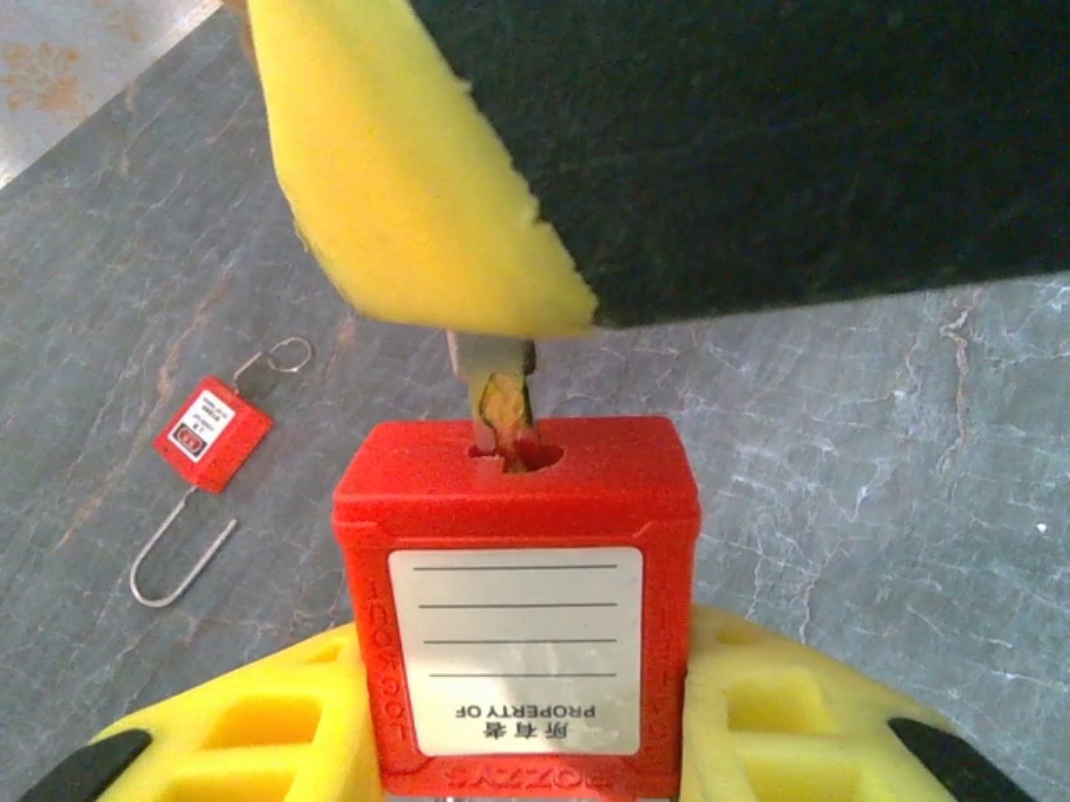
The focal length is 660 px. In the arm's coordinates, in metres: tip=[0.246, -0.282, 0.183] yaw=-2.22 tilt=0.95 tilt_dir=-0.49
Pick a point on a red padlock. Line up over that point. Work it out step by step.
Red padlock: pixel (515, 585)
Spot straight below the gripper: (535, 645)
Error right in the picture: about 0.005 m (measured parallel to the ground, though from here the point appears left of the landing spot)
Error up in the picture: about 0.002 m
Picture right, in the arm's axes = (cos(yaw), sin(yaw)) = (cos(-2.22), sin(-2.22)) = (-0.605, -0.797)
Picture up, in the arm's axes = (-sin(yaw), cos(yaw)) = (0.797, -0.605)
Move = error right * picture right + error up * picture up = 0.005 * (-0.605, -0.797) + 0.002 * (0.797, -0.605) = (-0.001, -0.005) m
Goal = tip + move = (0.246, -0.282) + (-0.001, -0.005) = (0.245, -0.287) m
Length of the move = sqrt((-0.001)^2 + (-0.005)^2) = 0.005 m
Lined up already (within 0.02 m)? 0.005 < 0.02, so yes
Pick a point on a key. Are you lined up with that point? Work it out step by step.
Key: pixel (497, 381)
Spot straight below the gripper: (535, 645)
Error right in the picture: about 0.005 m (measured parallel to the ground, though from here the point appears left of the landing spot)
Error up in the picture: about 0.021 m
Picture right, in the arm's axes = (cos(yaw), sin(yaw)) = (cos(-2.22), sin(-2.22)) = (-0.605, -0.797)
Picture up, in the arm's axes = (-sin(yaw), cos(yaw)) = (0.797, -0.605)
Move = error right * picture right + error up * picture up = 0.005 * (-0.605, -0.797) + 0.021 * (0.797, -0.605) = (0.014, -0.017) m
Goal = tip + move = (0.246, -0.282) + (0.014, -0.017) = (0.260, -0.299) m
Length of the move = sqrt(0.014^2 + (-0.017)^2) = 0.022 m
Lined up (within 0.02 m)? 0.022 >= 0.02, so no
